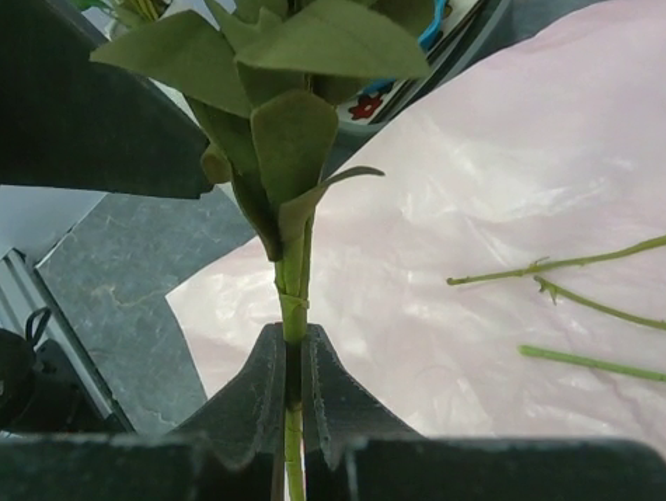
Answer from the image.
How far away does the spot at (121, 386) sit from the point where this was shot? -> About 54.2 cm from the camera.
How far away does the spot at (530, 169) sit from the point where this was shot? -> About 46.6 cm from the camera.
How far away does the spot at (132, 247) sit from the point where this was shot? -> About 64.9 cm from the camera.
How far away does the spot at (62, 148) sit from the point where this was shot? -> About 13.4 cm from the camera.
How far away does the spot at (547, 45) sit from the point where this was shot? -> About 49.2 cm from the camera.
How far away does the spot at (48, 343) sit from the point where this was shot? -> About 60.7 cm from the camera.
